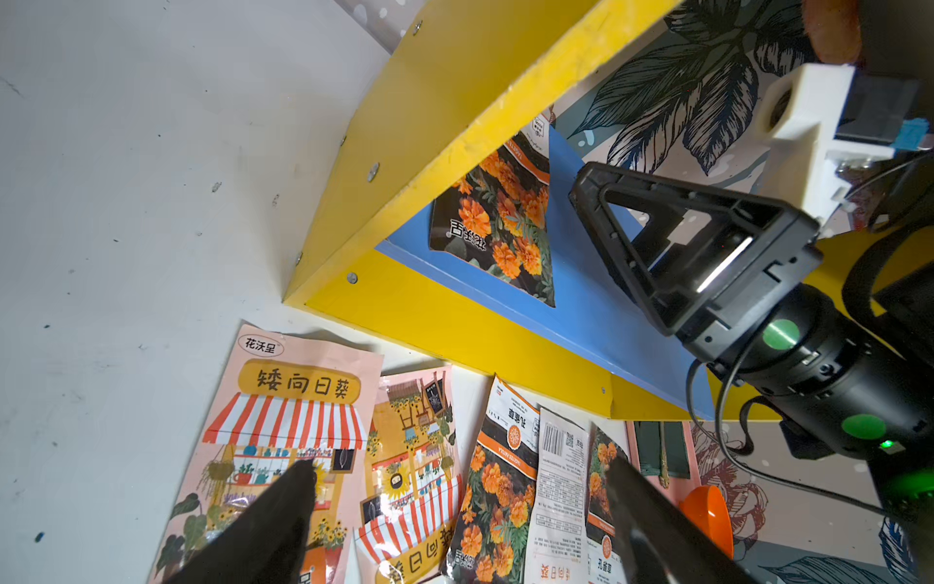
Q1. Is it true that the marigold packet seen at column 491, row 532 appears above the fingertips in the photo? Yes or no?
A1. No.

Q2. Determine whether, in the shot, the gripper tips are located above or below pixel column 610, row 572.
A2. Above.

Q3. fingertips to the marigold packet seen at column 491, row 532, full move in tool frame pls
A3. Right by 1.2in, down by 10.1in, forward by 4.8in.

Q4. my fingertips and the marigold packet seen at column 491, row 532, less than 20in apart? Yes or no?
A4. Yes.

